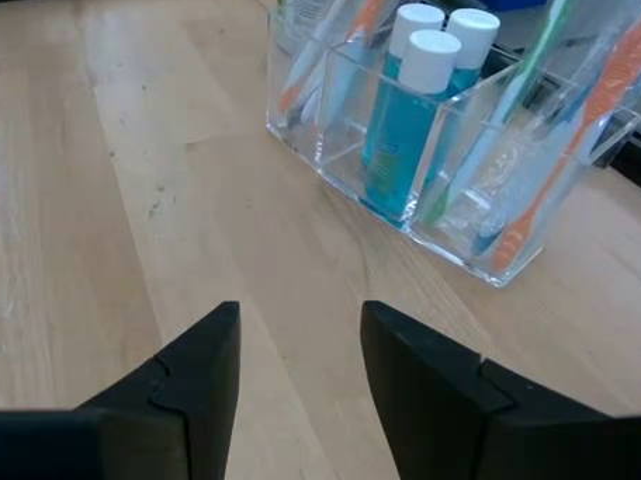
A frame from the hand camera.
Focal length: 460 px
So that the arms' paths don't cross, which object should the right-hand arm in the image handle, the white cap at x=474, y=25 or the toothbrush at x=634, y=51? Return JSON. Answer: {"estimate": "the toothbrush"}
Exchanging the toothbrush at x=634, y=51 with the white cap at x=474, y=25, does the toothbrush at x=634, y=51 travel toward the image's right or left side? Return JSON. Answer: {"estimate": "left"}
